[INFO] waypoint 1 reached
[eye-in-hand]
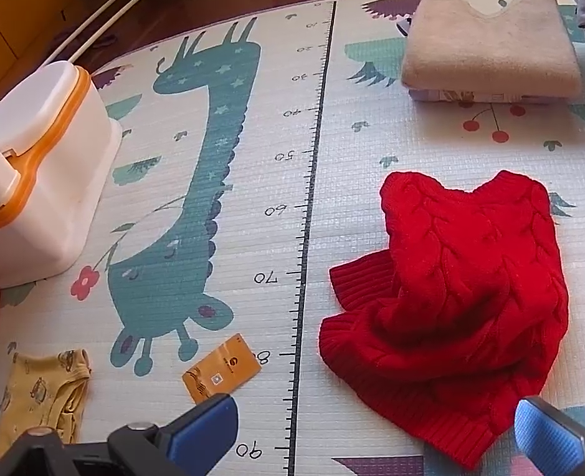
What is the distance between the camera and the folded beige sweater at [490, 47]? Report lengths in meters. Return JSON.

{"result_m": 0.558}

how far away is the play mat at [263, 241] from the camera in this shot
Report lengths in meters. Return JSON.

{"result_m": 0.589}

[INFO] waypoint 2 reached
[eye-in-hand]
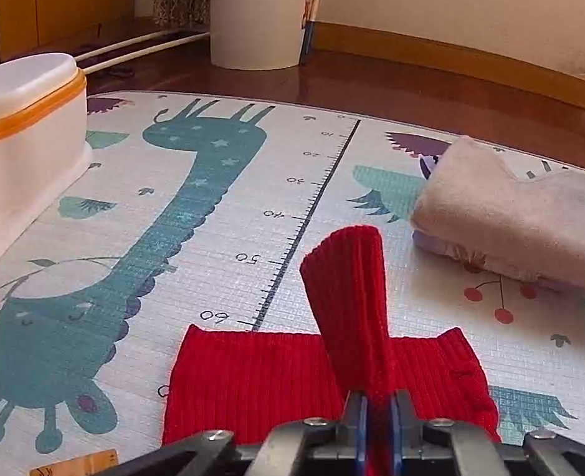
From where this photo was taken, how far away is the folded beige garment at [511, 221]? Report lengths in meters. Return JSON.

{"result_m": 0.478}

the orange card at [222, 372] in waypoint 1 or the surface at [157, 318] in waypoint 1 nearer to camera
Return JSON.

{"result": "orange card at [222, 372] in waypoint 1"}

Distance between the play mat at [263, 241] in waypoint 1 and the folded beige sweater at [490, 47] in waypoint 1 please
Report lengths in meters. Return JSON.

{"result_m": 0.403}

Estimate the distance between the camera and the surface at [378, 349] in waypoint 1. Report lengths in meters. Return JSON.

{"result_m": 0.408}

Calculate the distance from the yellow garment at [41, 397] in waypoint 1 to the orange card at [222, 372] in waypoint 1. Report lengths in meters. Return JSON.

{"result_m": 0.280}

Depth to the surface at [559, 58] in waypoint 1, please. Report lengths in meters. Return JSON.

{"result_m": 0.516}

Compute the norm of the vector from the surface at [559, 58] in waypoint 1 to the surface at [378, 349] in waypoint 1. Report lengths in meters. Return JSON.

{"result_m": 0.457}

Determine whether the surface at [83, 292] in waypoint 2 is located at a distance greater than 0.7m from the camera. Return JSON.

{"result": false}

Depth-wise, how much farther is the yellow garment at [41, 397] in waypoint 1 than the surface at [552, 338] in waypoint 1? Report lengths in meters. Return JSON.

{"result_m": 0.178}

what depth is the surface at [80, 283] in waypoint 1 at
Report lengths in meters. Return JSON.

{"result_m": 0.665}

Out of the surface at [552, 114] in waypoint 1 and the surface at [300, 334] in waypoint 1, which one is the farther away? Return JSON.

{"result": "surface at [552, 114] in waypoint 1"}

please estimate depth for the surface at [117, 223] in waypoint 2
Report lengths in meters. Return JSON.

{"result_m": 0.608}

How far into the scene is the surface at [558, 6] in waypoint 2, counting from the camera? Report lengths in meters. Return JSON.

{"result_m": 1.183}

